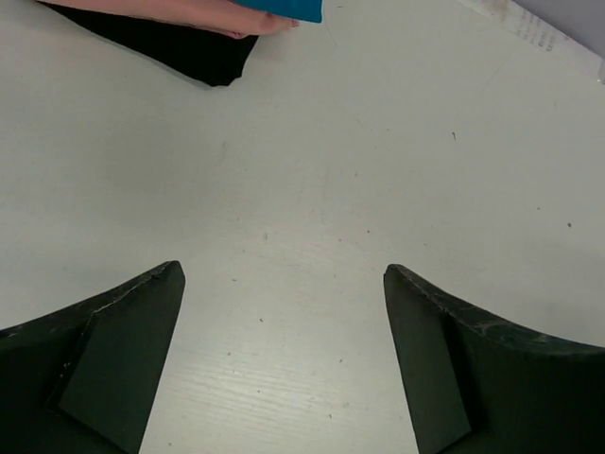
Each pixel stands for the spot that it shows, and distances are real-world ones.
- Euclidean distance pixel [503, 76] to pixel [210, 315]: 0.46 m.
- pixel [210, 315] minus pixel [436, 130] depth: -0.09 m.
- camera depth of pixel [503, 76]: 0.47 m.
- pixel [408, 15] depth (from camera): 0.44 m.
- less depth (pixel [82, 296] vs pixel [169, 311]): Pixel [169, 311].
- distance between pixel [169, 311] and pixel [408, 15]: 0.45 m.
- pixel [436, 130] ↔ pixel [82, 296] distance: 0.41 m.
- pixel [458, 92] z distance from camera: 0.45 m.
